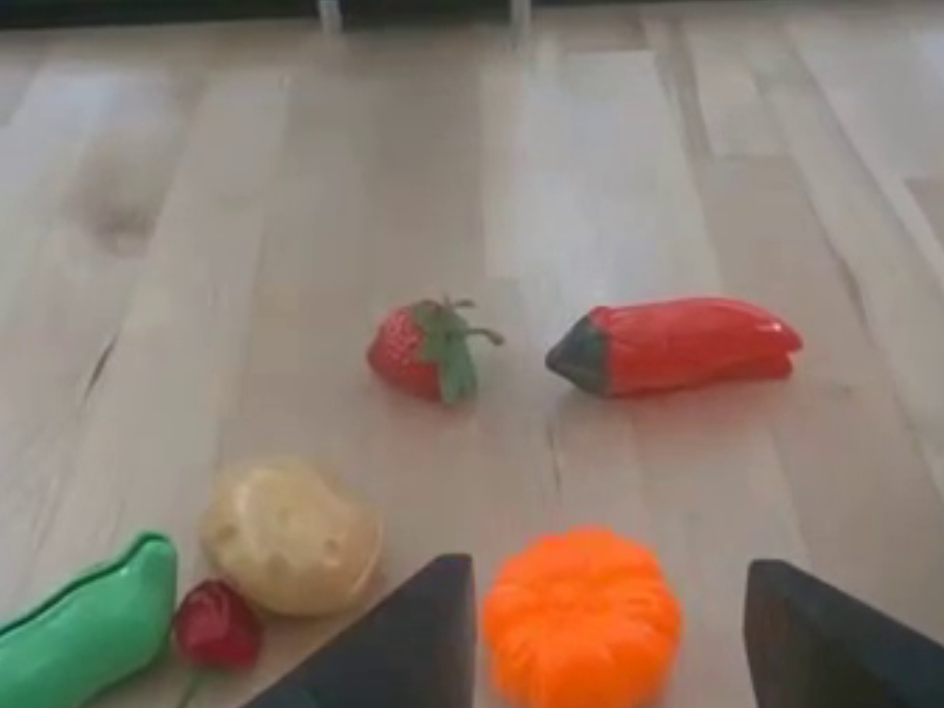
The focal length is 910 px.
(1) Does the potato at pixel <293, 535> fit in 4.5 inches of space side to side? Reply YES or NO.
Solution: YES
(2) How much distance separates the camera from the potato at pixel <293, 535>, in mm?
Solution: The camera is 245 millimetres from the potato at pixel <293, 535>.
